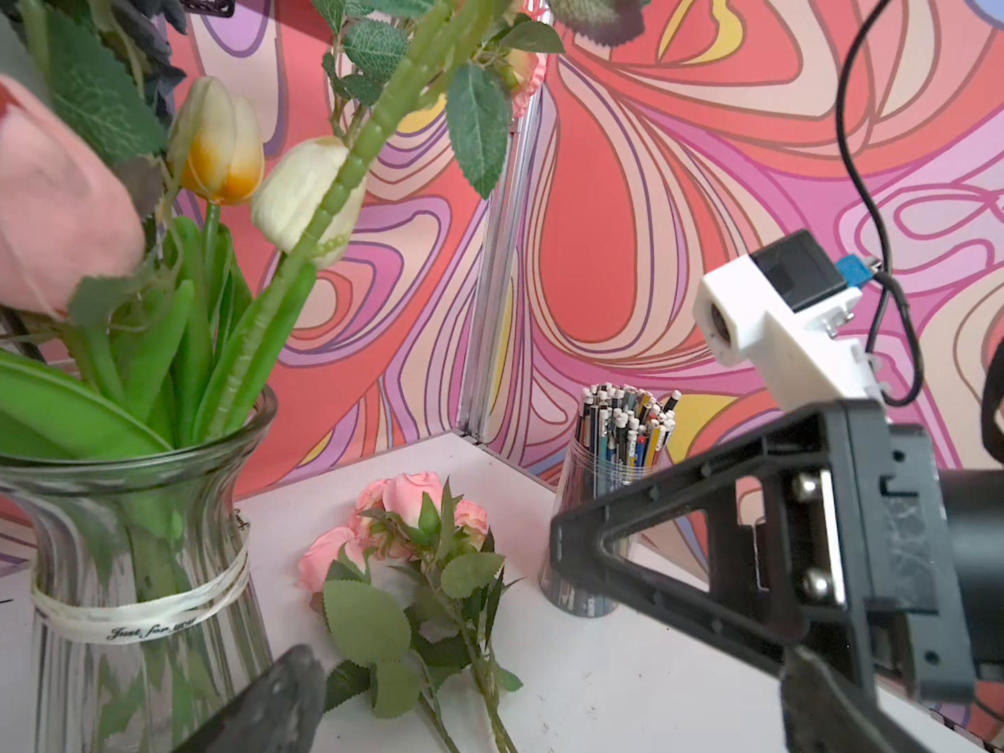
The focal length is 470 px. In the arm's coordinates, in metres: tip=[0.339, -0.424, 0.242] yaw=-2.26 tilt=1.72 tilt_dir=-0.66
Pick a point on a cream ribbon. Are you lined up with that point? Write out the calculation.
Cream ribbon: at (140, 619)
Spot straight below the gripper: below the image
Error right in the image ≈ -0.140 m
Error up in the image ≈ 0.071 m
Image right, in the arm's axes = (cos(yaw), sin(yaw)) = (cos(-2.26), sin(-2.26)) = (-0.636, -0.772)
Image up, in the arm's axes = (-sin(yaw), cos(yaw)) = (0.772, -0.636)
Move = error right × image right + error up × image up = -0.140 × (-0.636, -0.772) + 0.071 × (0.772, -0.636) = (0.144, 0.063) m
Goal = tip + move = (0.339, -0.424) + (0.144, 0.063) = (0.483, -0.361) m
Length of the move = √(0.144² + 0.063²) = 0.157 m
Lined up (within 0.02 m)? 0.157 ≥ 0.02, so no
